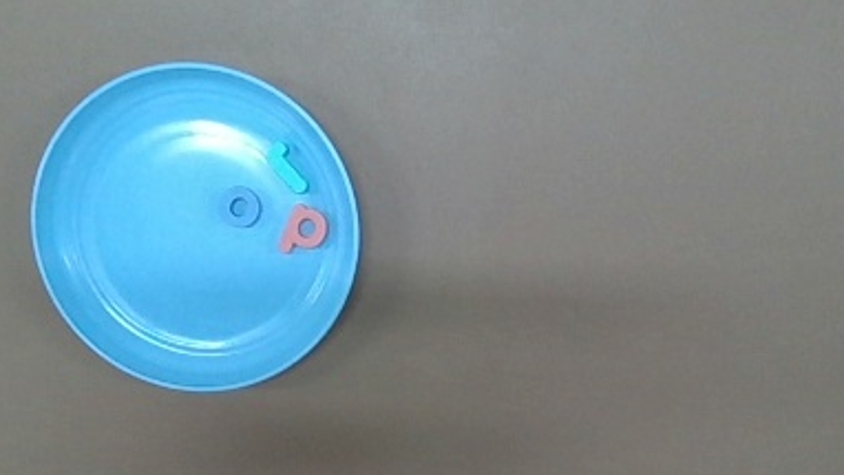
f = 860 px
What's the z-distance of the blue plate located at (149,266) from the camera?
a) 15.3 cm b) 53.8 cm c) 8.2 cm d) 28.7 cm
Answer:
b
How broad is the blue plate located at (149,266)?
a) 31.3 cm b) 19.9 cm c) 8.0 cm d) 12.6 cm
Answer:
b
